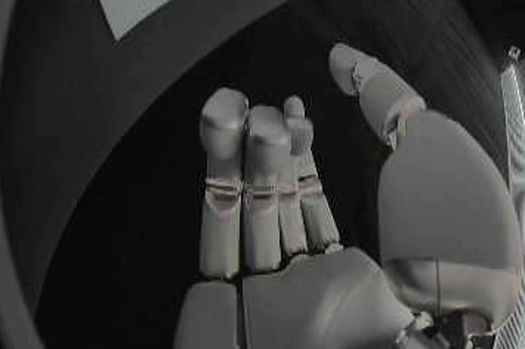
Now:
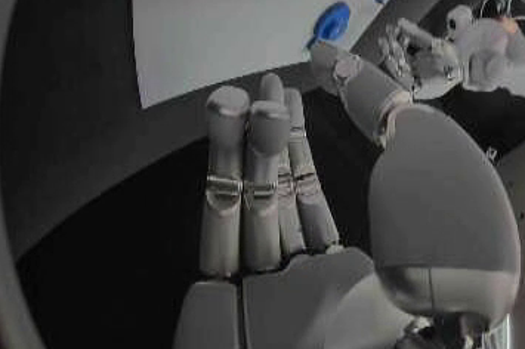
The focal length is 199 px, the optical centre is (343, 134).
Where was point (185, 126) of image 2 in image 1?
[171, 51]
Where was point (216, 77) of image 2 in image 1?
out of view
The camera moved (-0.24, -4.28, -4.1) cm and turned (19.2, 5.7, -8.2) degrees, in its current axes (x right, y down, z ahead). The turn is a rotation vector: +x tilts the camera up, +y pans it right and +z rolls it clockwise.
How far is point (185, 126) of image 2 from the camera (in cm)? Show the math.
Match in image 1: (171, 51)
Lens distortion: too large to triangulate
Depth: about 22.4 cm
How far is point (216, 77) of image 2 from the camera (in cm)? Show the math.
Match in image 1: out of view, so can't triangulate
Depth: about 20.2 cm
